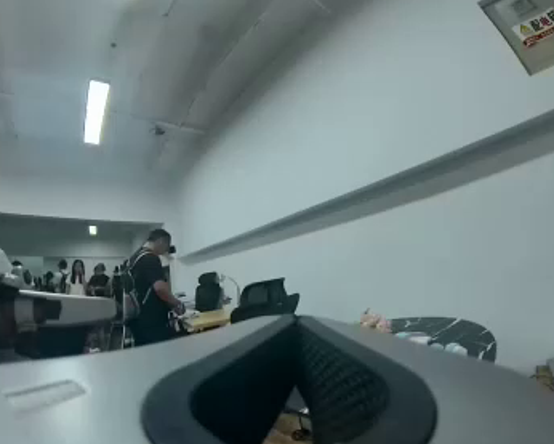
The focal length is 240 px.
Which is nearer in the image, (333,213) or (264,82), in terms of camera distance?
(333,213)

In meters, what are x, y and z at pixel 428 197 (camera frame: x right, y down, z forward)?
(0.868, -0.127, 1.224)

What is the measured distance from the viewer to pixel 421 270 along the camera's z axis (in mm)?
1255

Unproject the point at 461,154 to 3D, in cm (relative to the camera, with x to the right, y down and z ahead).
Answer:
(100.1, -35.2, 105.8)

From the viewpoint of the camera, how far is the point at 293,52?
1.905 metres

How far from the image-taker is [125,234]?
14.542ft

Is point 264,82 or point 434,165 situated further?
point 264,82

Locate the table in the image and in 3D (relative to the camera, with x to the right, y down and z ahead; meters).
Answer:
[449, 339], at (0.582, 0.422, 0.683)

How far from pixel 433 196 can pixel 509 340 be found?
89.5cm

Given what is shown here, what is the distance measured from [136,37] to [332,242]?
106.37 inches

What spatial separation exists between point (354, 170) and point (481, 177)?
73.9 centimetres

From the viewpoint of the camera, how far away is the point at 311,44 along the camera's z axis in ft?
5.676

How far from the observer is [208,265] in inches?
135.13

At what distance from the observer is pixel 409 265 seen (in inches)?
51.81

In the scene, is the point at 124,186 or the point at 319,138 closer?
the point at 319,138

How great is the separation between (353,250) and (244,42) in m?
2.124

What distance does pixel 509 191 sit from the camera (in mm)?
878

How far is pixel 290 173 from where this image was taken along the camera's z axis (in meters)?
1.914
